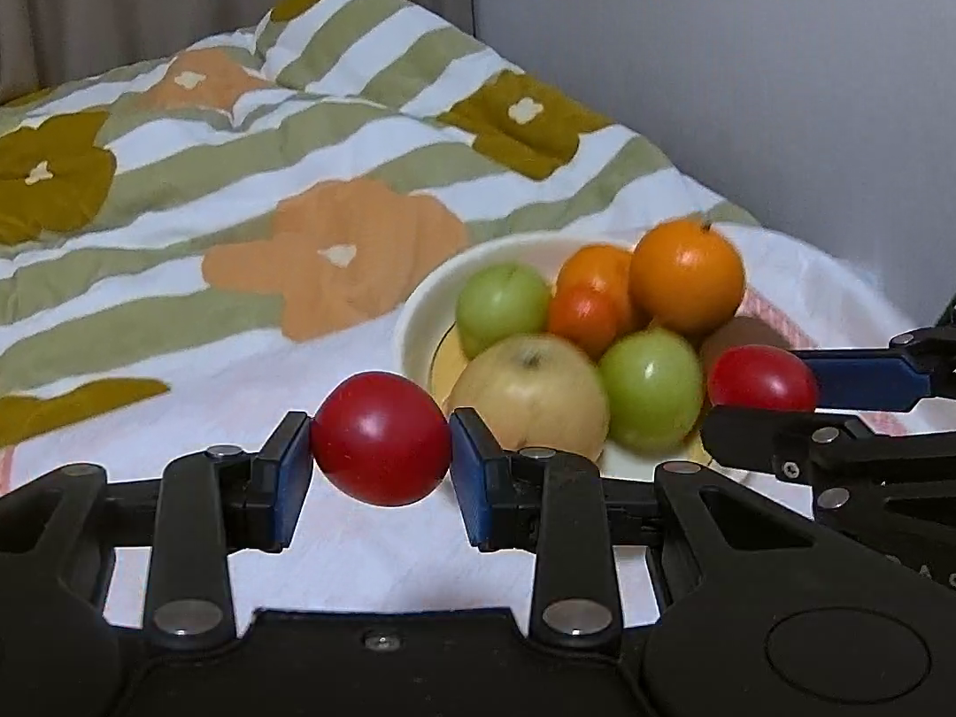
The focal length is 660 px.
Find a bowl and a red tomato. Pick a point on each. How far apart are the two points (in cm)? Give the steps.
Bowl: at (425, 301), depth: about 35.7 cm
Red tomato: at (382, 440), depth: about 13.9 cm
Gap in the image plane: about 3.2 cm
Depth gap = 35.7 - 13.9 = 21.8 cm
Straight-line distance = sqrt(gap in the image plane^2 + depth gap^2) = sqrt(3.2^2 + 21.8^2) = 22.0 cm
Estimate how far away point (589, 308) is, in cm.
30.8
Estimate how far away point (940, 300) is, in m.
0.651
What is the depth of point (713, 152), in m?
0.979
